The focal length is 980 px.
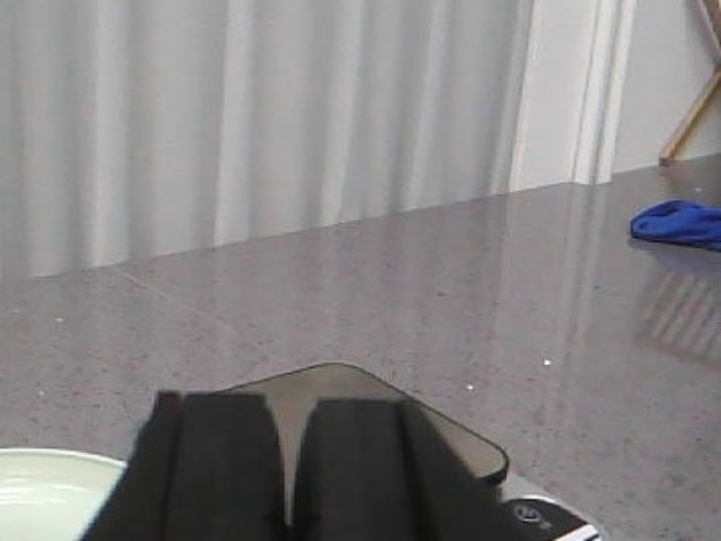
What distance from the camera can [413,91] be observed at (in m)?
1.041

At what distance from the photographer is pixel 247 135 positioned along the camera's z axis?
897 millimetres

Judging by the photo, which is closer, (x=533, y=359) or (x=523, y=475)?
(x=523, y=475)

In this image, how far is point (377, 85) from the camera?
100.2cm

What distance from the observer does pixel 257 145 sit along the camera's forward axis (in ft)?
3.003

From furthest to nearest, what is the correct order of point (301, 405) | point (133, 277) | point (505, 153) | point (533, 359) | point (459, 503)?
point (505, 153) → point (133, 277) → point (533, 359) → point (301, 405) → point (459, 503)

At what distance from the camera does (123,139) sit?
810 millimetres

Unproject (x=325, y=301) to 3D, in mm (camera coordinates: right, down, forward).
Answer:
(-29, 25, 798)

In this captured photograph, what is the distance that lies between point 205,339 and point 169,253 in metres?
0.198

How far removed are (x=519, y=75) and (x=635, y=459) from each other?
0.665 m

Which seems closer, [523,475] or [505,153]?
[523,475]

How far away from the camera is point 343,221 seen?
1.028 m

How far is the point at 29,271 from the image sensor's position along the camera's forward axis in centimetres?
80.2

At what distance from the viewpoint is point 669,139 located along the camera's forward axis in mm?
1392

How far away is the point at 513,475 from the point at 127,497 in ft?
1.434

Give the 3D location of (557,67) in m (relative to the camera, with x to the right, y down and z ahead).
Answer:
(0.236, -0.245, 1.197)

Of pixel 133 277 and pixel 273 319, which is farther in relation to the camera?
pixel 133 277

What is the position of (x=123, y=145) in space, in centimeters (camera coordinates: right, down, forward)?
(-19.9, -10.5, 81.2)

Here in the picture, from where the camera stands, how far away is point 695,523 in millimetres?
519

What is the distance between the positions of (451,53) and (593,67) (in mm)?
247

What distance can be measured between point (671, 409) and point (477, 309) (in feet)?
0.647

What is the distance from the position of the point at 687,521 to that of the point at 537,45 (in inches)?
29.64

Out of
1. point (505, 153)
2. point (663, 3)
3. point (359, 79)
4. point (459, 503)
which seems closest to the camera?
point (459, 503)
